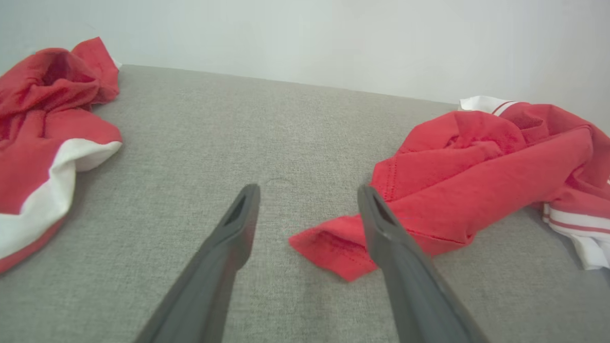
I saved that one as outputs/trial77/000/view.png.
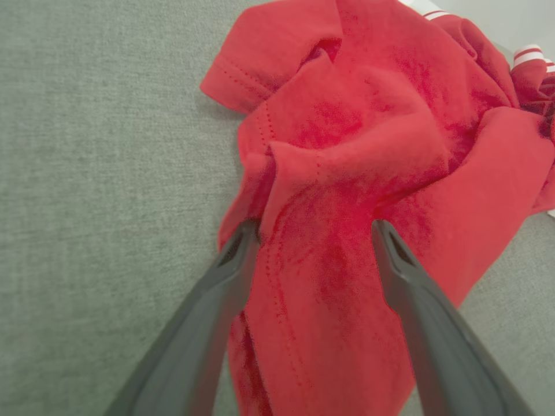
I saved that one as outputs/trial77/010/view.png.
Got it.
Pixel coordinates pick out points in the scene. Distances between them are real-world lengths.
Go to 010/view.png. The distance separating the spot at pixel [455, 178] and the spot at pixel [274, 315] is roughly 120 mm.
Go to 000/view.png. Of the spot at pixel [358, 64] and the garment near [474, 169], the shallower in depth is the garment near [474, 169].
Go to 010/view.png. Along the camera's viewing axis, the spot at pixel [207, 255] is 109 mm out.
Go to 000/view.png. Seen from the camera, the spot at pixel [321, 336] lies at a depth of 127 mm.
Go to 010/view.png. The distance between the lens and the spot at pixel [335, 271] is 119 mm.
